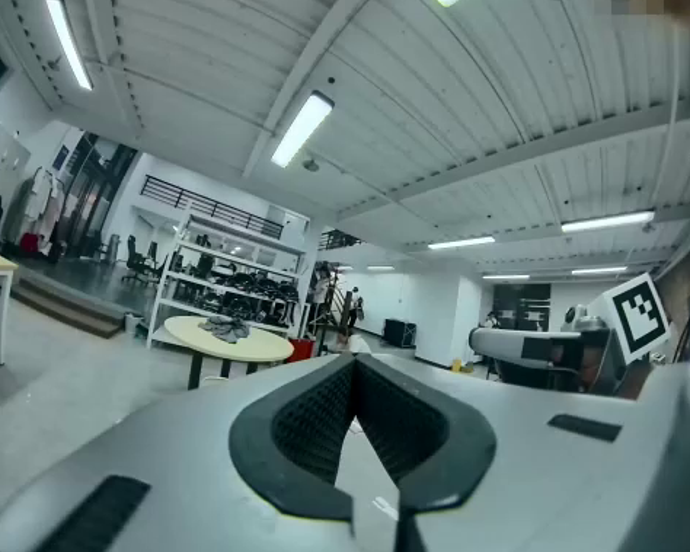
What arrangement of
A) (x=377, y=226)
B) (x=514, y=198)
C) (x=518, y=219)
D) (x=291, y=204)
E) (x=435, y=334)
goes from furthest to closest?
(x=435, y=334)
(x=377, y=226)
(x=291, y=204)
(x=518, y=219)
(x=514, y=198)

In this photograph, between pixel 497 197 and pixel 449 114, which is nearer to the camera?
pixel 449 114

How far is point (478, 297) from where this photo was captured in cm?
581.8

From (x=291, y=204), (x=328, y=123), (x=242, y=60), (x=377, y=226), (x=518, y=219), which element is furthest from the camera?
(x=377, y=226)

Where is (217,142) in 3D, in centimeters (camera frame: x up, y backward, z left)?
(186.7, -253.4, 184.1)

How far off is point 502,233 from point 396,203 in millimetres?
2185

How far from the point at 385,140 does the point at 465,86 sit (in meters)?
1.00

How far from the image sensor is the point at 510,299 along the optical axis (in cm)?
577.0

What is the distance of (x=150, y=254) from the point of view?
246.15 inches

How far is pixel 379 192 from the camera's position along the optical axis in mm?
3034

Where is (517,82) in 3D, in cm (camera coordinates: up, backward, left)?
(140.1, -98.7, -129.0)

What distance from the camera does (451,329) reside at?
5.22m

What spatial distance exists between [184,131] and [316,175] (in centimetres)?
209.6

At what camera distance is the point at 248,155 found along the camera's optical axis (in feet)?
9.14

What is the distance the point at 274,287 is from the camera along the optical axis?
10.733ft

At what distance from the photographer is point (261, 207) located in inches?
344.56

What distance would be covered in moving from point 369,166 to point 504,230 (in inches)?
108.41

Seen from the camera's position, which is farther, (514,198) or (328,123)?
(514,198)

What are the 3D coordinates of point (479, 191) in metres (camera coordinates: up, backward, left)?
(1.096, -2.504, -1.801)

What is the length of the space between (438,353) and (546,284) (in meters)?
3.76

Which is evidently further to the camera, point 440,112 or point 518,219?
point 518,219

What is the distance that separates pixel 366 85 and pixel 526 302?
6947mm

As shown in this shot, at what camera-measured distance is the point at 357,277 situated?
27.228 ft
